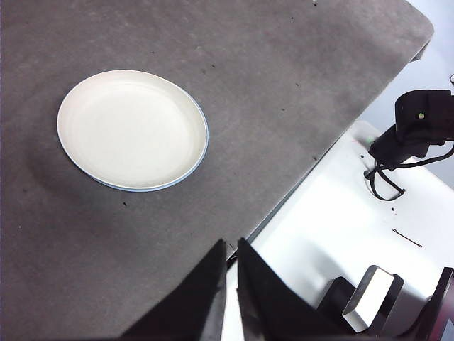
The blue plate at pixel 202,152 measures 21.0 cm across.
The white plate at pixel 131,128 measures 21.0 cm across.
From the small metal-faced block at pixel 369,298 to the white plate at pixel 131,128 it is 39.5 cm.
